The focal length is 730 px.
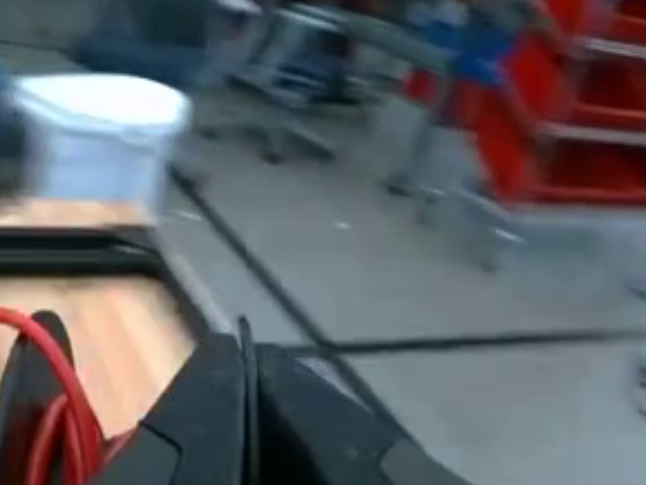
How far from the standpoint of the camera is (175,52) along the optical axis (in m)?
2.784

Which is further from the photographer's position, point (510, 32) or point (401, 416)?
point (510, 32)

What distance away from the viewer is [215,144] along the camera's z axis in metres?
3.649

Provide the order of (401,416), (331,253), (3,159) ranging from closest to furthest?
(3,159) → (401,416) → (331,253)

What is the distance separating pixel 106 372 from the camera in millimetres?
568

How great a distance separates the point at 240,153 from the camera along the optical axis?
11.829ft

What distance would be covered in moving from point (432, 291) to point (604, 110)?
39.02 inches

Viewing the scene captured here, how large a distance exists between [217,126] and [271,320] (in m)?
1.713

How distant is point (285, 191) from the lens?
3.299 m

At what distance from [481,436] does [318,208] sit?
143.6cm

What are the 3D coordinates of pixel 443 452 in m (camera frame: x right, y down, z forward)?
(0.287, 0.523, 1.886)

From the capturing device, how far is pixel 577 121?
9.770 feet

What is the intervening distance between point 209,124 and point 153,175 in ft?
6.030

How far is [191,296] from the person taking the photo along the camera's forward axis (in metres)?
0.683

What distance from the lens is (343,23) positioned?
361.8cm

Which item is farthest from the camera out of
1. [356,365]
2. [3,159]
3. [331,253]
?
[331,253]

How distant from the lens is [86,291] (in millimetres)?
671

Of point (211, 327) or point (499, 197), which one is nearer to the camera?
point (211, 327)

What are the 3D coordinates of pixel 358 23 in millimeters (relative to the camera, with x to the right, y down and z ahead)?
(155, -1072, 3642)

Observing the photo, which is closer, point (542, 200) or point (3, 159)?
point (3, 159)

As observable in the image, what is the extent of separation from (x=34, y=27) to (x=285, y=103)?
180.4 cm

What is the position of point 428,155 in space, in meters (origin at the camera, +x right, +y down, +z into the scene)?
(0.473, -0.414, 3.601)

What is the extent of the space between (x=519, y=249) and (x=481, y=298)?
659 millimetres
